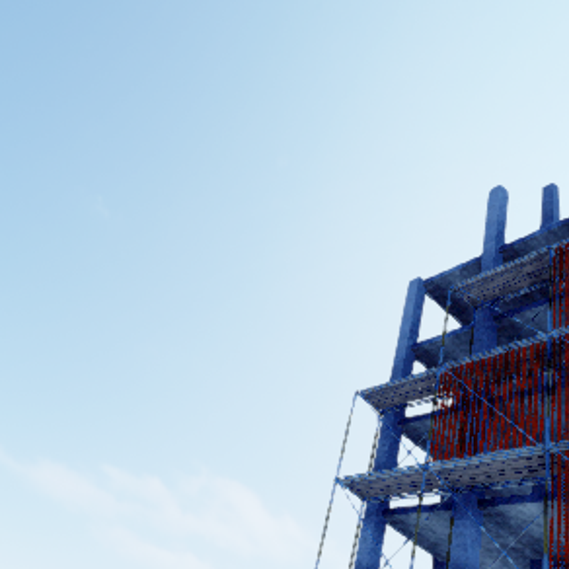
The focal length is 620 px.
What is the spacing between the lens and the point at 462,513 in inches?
860

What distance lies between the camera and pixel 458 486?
21905 millimetres

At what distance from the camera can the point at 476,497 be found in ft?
72.6

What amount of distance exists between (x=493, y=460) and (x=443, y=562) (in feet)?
27.1

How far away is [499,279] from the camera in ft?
84.5

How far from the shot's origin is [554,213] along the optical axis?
3503 centimetres

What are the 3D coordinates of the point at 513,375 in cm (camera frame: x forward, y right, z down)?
(2347, 761, 322)

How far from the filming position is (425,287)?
106 feet

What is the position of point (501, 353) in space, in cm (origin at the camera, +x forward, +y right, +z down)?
(2233, 687, 236)

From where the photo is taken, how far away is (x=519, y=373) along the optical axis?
21266 mm

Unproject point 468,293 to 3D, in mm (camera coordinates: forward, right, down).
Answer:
(25416, 6636, 412)

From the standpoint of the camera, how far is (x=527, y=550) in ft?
76.6

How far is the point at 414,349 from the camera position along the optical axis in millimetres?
29698
